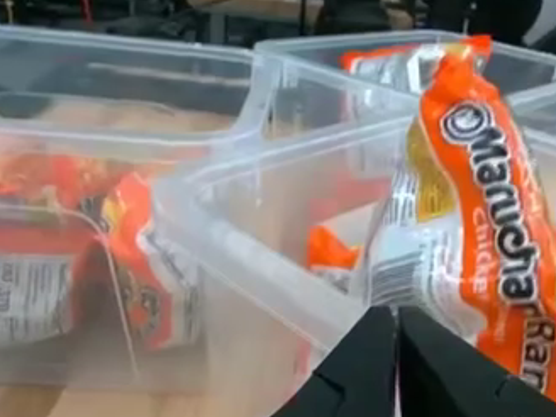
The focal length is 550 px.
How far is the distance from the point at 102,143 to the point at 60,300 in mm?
107

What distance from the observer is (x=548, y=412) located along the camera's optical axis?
5.9 cm

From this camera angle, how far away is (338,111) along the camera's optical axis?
14.73 inches

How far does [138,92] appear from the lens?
422mm

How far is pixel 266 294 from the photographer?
15.3 cm

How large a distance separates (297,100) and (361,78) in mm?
63

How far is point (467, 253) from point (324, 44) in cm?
35.7

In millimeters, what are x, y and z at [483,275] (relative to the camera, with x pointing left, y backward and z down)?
(-53, -135, 17)

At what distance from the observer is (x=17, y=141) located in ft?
0.74

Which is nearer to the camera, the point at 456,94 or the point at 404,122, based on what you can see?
the point at 456,94

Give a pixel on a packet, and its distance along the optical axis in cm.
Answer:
(482,250), 13.8 cm

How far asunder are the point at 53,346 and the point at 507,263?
0.26 metres

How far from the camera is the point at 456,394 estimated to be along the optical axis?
0.216 feet

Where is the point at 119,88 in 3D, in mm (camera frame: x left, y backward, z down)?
(114, -421, -87)

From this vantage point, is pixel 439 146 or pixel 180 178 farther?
pixel 180 178

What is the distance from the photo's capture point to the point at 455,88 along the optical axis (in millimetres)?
156

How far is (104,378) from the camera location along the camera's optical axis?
0.32m

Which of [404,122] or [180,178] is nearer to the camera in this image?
[180,178]
